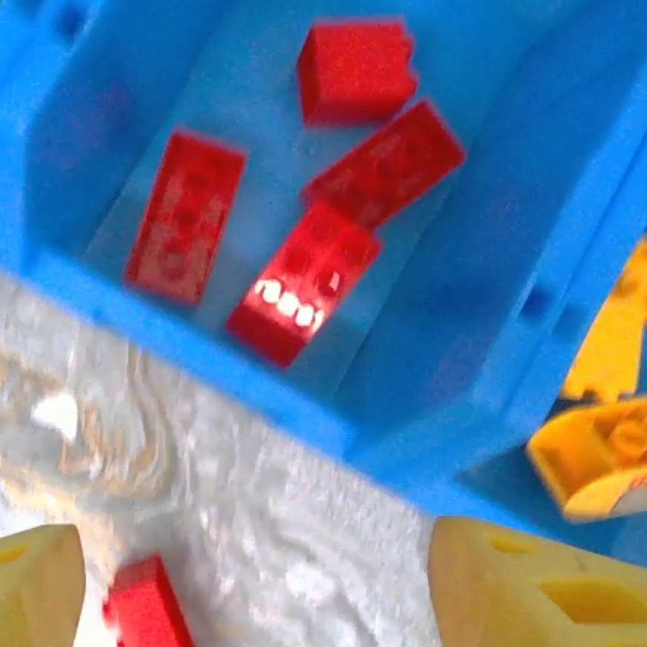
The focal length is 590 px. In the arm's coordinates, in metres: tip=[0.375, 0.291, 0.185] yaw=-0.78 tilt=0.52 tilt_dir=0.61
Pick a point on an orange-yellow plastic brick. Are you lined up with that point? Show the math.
Orange-yellow plastic brick: pixel (613, 460)
Spot straight below the gripper: (215, 435)
Offset right in the picture: about 0.151 m
Offset up in the picture: about -0.009 m
Picture right, in the arm's axes = (cos(yaw), sin(yaw)) = (cos(-0.78), sin(-0.78)) = (0.711, -0.703)
Picture up, in the arm's axes = (-sin(yaw), cos(yaw)) = (0.703, 0.711)
Move = offset right * picture right + offset up * picture up = 0.151 * (0.711, -0.703) + (-0.009) * (0.703, 0.711) = (0.101, -0.113) m
Goal = tip + move = (0.375, 0.291) + (0.101, -0.113) = (0.476, 0.178) m
Length of the move = sqrt(0.101^2 + (-0.113)^2) = 0.152 m
Lined up (within 0.02 m)? 0.152 >= 0.02, so no
